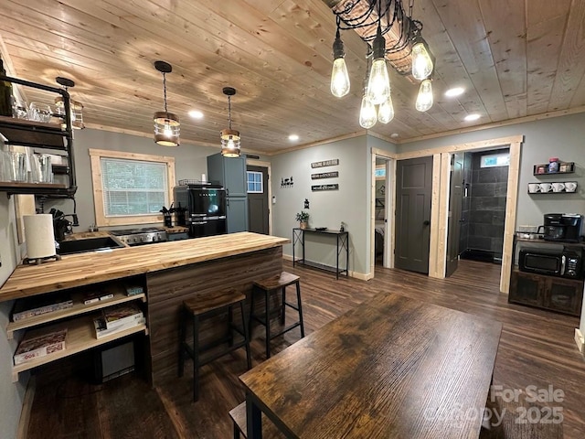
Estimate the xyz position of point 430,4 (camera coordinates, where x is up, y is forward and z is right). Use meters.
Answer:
(1.23, 1.37, 0.79)

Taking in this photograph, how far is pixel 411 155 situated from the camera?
14.5ft

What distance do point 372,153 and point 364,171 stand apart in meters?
0.37

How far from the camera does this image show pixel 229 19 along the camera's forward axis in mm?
1497

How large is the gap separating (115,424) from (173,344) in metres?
0.52

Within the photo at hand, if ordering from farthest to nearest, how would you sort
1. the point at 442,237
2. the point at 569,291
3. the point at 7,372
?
the point at 442,237
the point at 569,291
the point at 7,372

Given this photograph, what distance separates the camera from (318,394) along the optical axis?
88cm

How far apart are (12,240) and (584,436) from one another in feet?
12.3

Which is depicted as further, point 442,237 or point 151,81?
point 442,237

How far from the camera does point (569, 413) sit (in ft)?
5.25

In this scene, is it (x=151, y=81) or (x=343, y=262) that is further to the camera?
(x=343, y=262)

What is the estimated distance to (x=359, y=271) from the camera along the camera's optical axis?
4227 millimetres

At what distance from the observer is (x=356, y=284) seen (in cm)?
396

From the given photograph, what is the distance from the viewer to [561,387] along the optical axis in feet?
5.94

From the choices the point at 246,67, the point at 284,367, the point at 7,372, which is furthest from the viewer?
the point at 246,67

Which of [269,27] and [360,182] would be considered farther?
[360,182]

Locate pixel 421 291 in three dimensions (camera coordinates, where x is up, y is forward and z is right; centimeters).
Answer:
(-110, 367, 198)

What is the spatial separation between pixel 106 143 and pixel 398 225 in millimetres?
5216

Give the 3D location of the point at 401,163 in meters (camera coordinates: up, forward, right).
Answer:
(1.08, 4.61, 2.10)

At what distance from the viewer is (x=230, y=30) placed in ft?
5.21

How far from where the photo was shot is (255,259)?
2424 millimetres

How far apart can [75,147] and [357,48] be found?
389cm

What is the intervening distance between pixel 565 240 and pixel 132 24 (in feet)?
15.5
